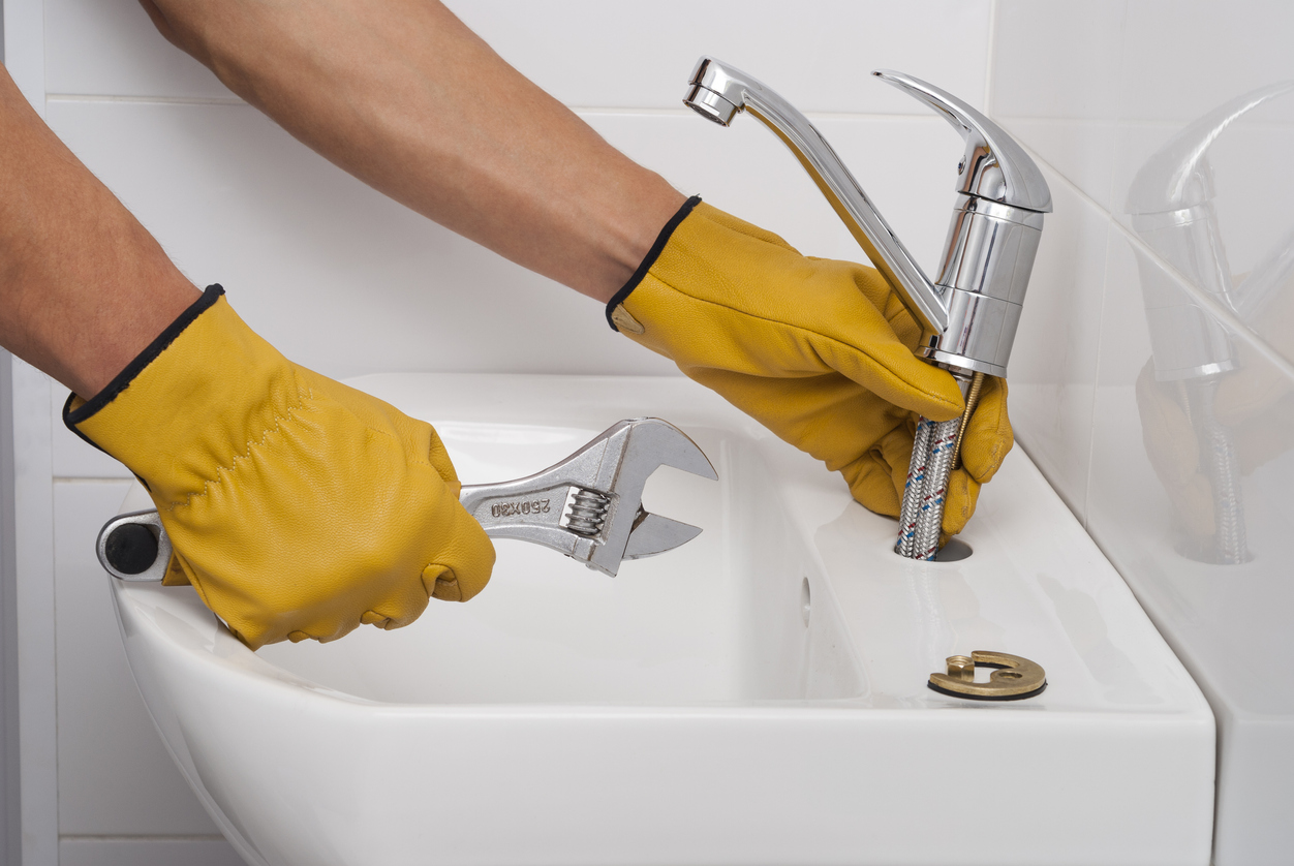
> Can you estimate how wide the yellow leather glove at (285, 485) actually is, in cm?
The yellow leather glove at (285, 485): about 9.9 centimeters.
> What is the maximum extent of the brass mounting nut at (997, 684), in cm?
around 4.2 centimeters
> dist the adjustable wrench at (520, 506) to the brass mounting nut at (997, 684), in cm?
It comes to 21.5 centimeters.
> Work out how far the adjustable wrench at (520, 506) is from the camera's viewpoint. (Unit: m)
0.649 meters, roughly.
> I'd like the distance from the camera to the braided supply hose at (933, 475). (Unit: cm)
Depth: 66.7 centimeters.
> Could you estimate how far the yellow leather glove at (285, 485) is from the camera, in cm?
Looks like 58.7 centimeters.
